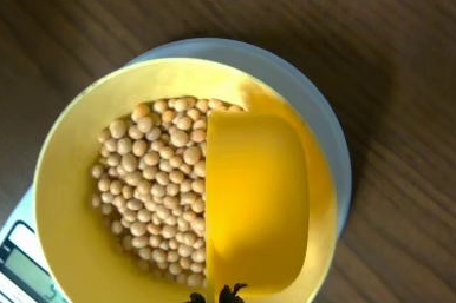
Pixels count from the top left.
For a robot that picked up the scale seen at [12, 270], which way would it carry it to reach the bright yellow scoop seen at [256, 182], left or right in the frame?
right
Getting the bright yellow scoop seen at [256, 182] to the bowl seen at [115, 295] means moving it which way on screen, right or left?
left
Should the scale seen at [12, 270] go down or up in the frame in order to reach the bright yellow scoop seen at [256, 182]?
up
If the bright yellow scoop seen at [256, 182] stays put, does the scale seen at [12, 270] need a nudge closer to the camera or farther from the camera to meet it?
closer
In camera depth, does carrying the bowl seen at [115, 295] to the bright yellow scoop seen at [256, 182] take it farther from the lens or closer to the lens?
closer
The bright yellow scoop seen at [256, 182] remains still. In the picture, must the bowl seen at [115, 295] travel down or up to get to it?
up
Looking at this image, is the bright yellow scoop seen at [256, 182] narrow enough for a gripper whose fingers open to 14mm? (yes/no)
no
